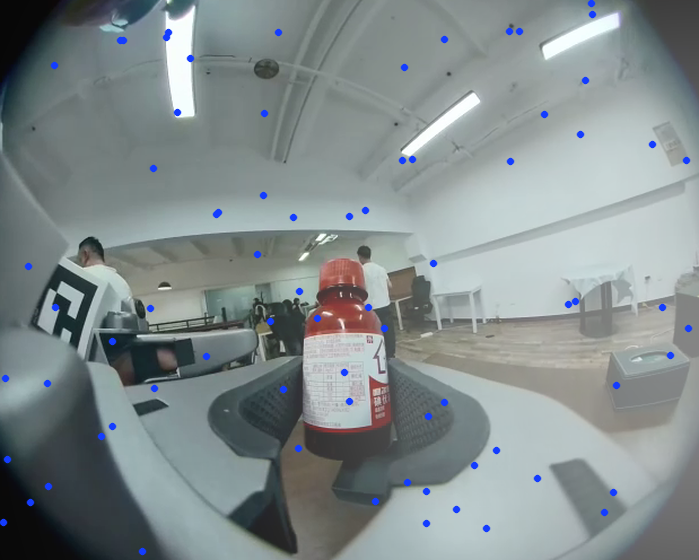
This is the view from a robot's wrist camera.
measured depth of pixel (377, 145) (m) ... 2.71
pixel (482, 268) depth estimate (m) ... 2.95
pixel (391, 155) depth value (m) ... 2.76
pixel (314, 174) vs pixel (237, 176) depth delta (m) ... 0.66
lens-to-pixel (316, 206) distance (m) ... 2.86
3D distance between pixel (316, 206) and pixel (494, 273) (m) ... 3.60
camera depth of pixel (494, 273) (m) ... 2.78
